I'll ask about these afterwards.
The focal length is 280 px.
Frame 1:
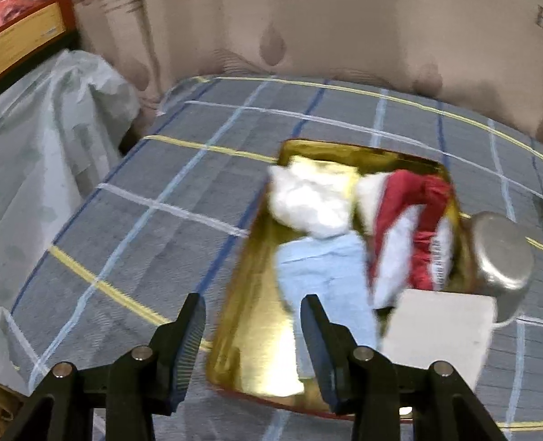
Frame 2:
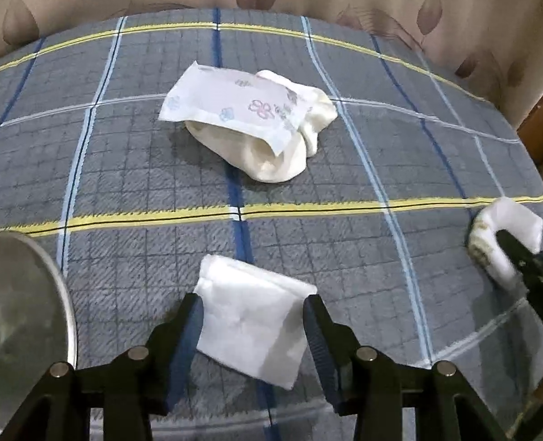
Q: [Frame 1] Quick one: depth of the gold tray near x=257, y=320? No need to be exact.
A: about 206 mm
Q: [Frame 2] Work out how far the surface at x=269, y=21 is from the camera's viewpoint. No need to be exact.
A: about 253 mm
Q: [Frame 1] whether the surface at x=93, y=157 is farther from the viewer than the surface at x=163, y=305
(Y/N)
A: Y
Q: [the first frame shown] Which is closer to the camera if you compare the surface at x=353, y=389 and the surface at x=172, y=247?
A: the surface at x=353, y=389
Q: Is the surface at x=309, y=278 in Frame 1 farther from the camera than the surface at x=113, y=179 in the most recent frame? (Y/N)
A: Y
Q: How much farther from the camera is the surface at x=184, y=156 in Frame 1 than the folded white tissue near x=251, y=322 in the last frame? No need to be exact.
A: 221 mm
